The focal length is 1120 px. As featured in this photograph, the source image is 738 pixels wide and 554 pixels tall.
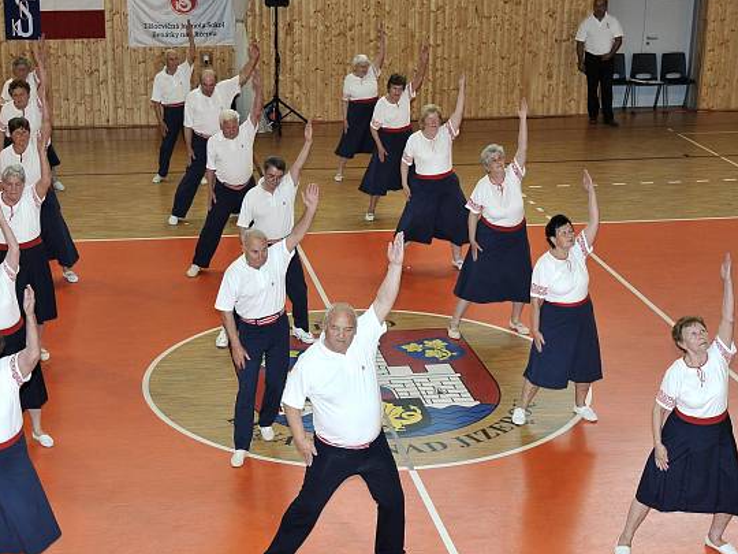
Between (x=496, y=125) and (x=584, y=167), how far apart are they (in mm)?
4041

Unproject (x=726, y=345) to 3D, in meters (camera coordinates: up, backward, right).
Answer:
(-0.45, -7.51, 2.36)

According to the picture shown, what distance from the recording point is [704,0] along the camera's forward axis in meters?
24.1

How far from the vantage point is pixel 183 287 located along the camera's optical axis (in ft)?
43.5

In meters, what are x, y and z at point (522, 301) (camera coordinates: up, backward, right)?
(-0.25, -11.61, 1.58)

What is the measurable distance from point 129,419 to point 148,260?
469 cm

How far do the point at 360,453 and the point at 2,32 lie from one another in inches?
679

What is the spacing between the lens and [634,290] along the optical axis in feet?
43.5

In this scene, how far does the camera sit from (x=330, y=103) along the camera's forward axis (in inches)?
904

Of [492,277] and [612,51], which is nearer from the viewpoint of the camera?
[492,277]

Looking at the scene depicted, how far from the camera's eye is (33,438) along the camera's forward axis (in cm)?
940

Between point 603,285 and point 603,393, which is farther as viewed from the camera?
point 603,285

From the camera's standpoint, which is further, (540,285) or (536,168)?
(536,168)

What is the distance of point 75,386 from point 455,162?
34.3 ft

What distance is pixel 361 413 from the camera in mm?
6938

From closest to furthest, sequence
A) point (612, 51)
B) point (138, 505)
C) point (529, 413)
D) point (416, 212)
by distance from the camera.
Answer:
point (138, 505) → point (529, 413) → point (416, 212) → point (612, 51)

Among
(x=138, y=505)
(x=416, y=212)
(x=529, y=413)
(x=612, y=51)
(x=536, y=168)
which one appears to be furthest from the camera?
(x=612, y=51)

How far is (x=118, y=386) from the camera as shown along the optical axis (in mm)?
10501

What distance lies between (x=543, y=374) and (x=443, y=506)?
168 cm

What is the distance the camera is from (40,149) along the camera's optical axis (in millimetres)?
10545

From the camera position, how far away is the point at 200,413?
32.6 feet

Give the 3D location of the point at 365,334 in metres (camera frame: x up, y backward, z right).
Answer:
(-0.36, -6.96, -0.02)

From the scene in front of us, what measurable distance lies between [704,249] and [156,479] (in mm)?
8783
